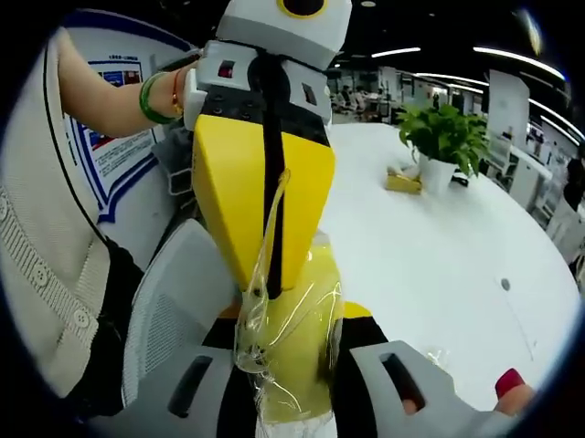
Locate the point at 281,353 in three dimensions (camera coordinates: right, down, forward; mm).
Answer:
(-5, 53, 60)

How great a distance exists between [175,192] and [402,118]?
196.1cm

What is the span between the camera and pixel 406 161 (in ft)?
2.594

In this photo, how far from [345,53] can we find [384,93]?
153.9 cm

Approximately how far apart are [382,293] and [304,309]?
12.46 inches

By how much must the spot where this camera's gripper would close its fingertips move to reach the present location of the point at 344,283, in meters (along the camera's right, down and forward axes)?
(0.085, 0.075, 0.221)

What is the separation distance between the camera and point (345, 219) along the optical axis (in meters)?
0.503

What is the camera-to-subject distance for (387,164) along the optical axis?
0.766 meters

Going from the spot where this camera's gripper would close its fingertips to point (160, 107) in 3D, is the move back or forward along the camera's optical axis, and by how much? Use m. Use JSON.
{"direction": "forward", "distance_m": 0.028}

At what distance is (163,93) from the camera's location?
145 mm

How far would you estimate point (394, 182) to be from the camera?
1.874 ft

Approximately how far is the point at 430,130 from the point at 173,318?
770 millimetres

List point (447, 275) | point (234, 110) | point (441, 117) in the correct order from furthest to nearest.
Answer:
point (441, 117) → point (447, 275) → point (234, 110)

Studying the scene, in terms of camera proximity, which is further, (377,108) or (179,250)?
(377,108)

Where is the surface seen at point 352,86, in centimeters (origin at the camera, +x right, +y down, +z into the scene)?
(157.5, -351.4, 419.5)

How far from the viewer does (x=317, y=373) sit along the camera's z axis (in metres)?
0.061

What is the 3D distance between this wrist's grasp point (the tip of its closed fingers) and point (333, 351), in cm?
6.3

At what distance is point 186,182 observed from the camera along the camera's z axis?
1716 mm

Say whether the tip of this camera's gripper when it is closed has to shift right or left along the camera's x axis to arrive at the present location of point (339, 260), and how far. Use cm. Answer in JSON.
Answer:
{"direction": "right", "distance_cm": 8.6}

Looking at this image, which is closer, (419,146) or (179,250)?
(179,250)

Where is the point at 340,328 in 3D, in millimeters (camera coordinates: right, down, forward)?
(19, 48, 70)

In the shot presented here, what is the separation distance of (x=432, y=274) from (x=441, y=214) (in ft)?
0.801

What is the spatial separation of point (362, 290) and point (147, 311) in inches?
14.36

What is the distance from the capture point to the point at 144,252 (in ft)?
4.463

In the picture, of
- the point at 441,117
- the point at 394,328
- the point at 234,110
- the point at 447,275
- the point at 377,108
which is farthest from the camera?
the point at 377,108

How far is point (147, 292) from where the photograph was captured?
204 millimetres

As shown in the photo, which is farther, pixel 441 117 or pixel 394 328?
pixel 441 117
